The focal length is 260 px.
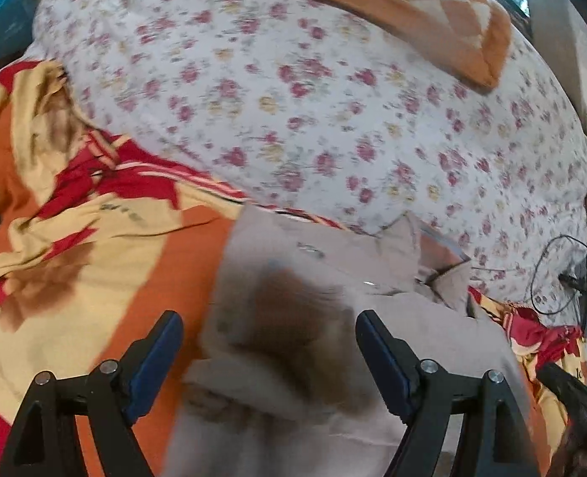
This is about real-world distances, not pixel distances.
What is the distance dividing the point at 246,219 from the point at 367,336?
18.1cm

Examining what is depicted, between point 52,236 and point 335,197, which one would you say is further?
point 335,197

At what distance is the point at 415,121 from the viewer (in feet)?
1.061

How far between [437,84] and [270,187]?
312 millimetres

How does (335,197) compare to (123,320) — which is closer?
(123,320)

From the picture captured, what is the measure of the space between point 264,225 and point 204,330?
4.65 inches

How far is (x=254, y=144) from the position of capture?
0.311 m

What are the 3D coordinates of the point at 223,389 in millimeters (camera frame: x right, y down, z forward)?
(-40, 90, 131)

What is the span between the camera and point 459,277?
307mm

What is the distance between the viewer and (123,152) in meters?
0.290

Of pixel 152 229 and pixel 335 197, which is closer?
pixel 152 229

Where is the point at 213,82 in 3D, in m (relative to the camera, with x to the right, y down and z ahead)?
(-0.101, -0.210, 0.288)

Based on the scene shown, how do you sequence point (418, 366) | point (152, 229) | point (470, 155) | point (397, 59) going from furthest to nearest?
point (470, 155) > point (397, 59) > point (152, 229) > point (418, 366)

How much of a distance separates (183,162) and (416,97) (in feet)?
1.154

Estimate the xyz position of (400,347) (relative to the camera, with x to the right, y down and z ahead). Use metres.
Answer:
(0.040, 0.039, 0.083)

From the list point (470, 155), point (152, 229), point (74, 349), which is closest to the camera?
point (74, 349)

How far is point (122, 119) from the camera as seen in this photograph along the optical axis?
28.6cm

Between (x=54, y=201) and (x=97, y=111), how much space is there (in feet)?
0.561

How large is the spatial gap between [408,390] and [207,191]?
296mm

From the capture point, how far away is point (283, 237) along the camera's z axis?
251 mm

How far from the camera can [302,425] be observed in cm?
13.9

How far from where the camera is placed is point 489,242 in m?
0.365

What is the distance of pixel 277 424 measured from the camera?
134 millimetres
